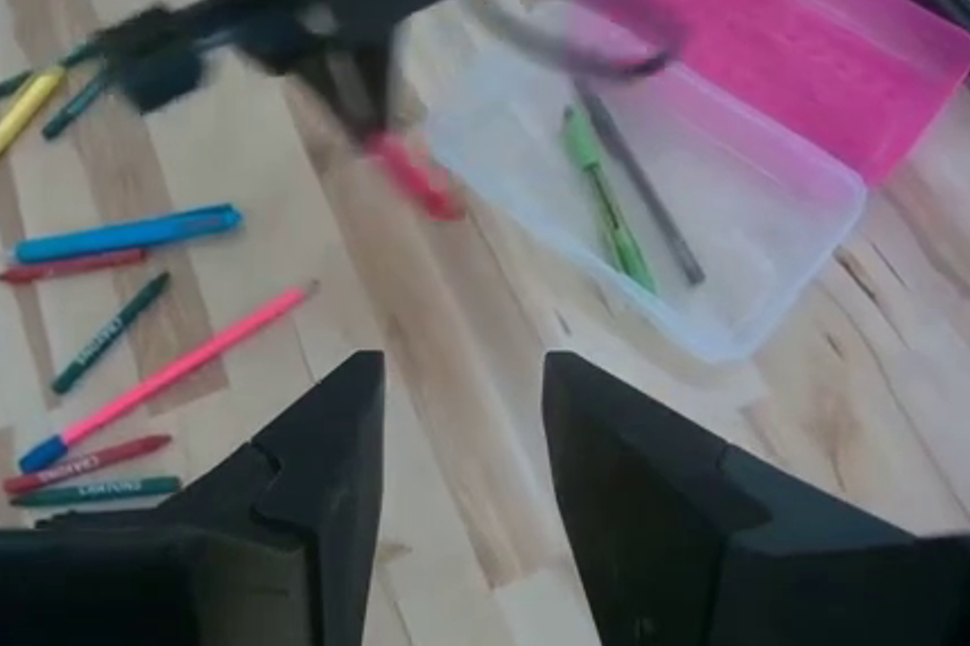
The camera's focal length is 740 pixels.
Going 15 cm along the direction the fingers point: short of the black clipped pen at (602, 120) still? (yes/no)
yes

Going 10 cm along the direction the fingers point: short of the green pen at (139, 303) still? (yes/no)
yes

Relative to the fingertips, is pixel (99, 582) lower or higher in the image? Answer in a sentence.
In the image, pixel (99, 582) appears lower than the fingertips.

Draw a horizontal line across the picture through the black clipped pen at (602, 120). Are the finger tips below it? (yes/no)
Yes.

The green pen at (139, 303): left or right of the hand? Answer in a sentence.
Aligning the TCP with the green pen at (139, 303) requires a shift to the left.

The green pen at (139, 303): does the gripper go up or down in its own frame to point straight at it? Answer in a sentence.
In the gripper's own frame, the vertical direction toward the green pen at (139, 303) is down.

